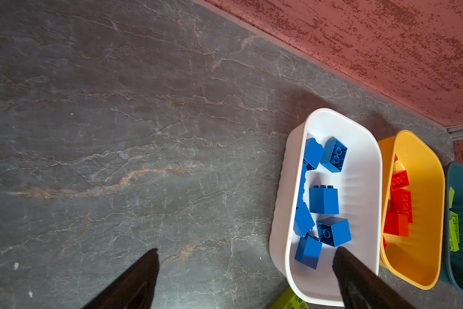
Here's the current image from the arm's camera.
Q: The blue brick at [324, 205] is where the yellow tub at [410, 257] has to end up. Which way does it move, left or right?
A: Left.
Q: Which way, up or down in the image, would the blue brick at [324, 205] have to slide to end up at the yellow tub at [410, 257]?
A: Down.
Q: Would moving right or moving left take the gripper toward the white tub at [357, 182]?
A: Right.
